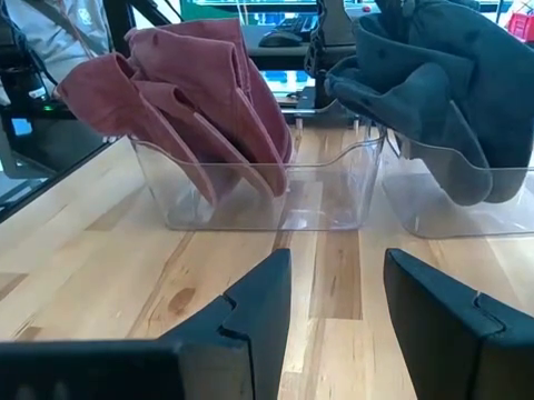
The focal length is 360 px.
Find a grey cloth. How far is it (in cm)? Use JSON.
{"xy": [466, 87], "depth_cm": 31.5}
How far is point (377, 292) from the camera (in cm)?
31.5
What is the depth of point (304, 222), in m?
0.405
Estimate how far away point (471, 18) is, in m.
0.300
